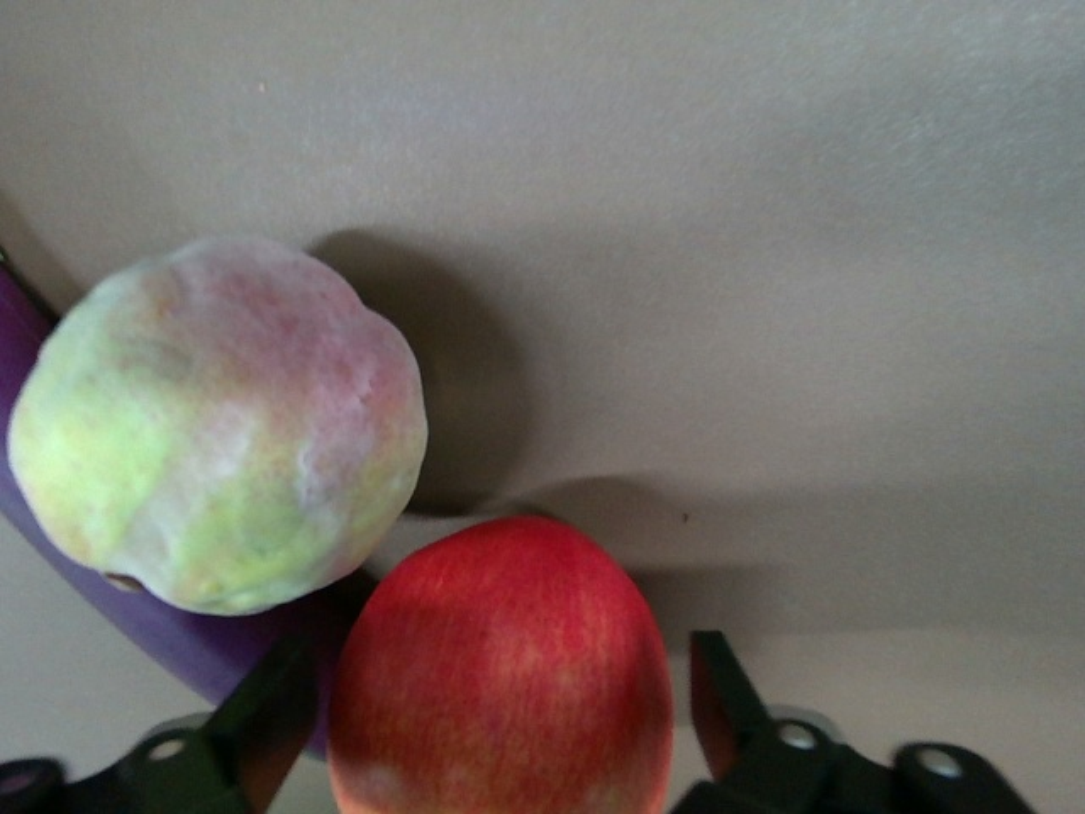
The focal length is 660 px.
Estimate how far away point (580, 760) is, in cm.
12.0
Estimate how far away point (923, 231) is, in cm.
13.6
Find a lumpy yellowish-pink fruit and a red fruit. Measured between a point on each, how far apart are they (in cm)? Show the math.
Lumpy yellowish-pink fruit: pixel (219, 448), depth: about 10.7 cm
Red fruit: pixel (500, 663), depth: about 12.7 cm
Difference in the image plane: about 6.2 cm
Depth difference = 12.7 - 10.7 = 2.0 cm
Total distance = sqrt(difference in the image plane^2 + depth difference^2) = sqrt(6.2^2 + 2.0^2) = 6.5 cm
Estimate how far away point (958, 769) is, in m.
0.094
